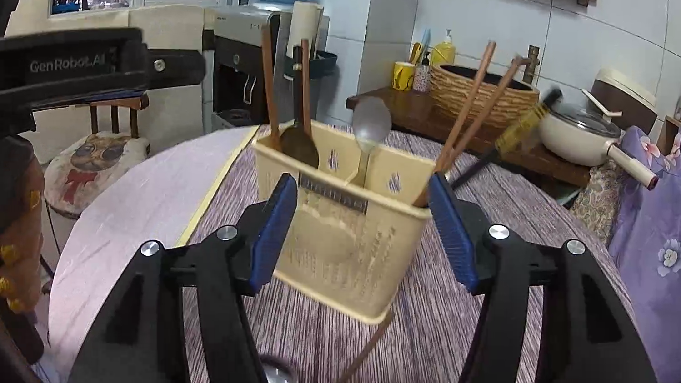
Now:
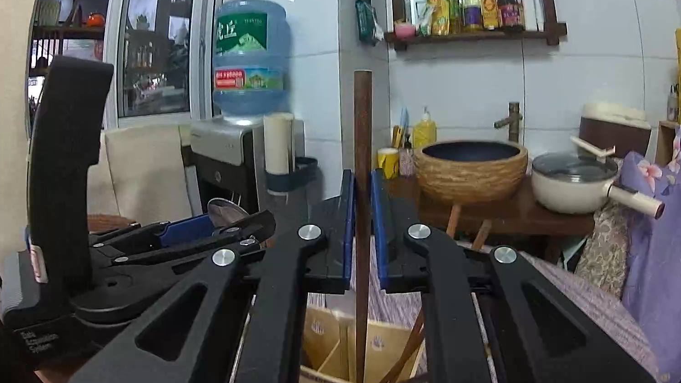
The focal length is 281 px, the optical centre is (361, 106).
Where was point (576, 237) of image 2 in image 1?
[569, 187]
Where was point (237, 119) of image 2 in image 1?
[265, 5]
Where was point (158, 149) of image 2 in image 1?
[180, 29]
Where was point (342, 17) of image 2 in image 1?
out of view
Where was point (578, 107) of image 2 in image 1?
[594, 68]
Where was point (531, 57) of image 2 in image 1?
[559, 10]
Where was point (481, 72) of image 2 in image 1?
[508, 11]
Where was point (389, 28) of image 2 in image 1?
out of view
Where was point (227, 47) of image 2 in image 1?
out of view
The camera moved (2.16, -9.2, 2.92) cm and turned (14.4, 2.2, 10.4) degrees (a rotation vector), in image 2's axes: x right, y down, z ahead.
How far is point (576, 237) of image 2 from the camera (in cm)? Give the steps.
Same point in image 1: (569, 187)
Lens distortion: too large to triangulate
Estimated depth ≈ 53.4 cm
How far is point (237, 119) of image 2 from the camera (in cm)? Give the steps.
Same point in image 1: (265, 5)
Lens distortion: too large to triangulate
Estimated depth ≈ 84.2 cm
